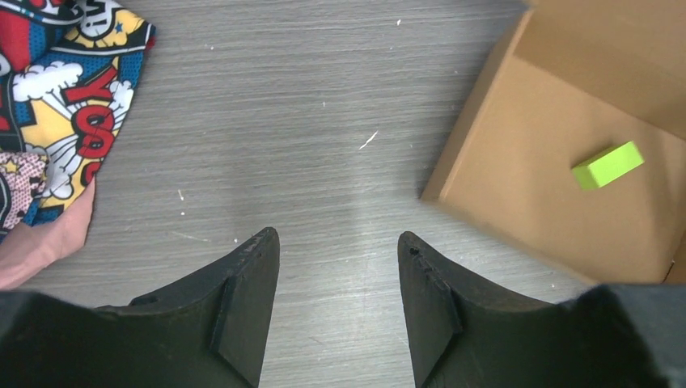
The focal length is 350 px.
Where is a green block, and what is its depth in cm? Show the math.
Pixel: (618, 159)
Edge pixels: (600, 152), (615, 179)
Size in the image = √((615 - 600)² + (179 - 152)²) = 31 px
Physical size ≈ 2.9 cm
Depth = focal length × physical size / size in the image = 350 × 2.9 / 31 = 32.7 cm
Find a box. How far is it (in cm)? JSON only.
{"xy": [579, 92], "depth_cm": 35.5}
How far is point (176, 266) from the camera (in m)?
0.327
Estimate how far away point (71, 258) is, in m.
0.322
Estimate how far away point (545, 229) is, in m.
0.348
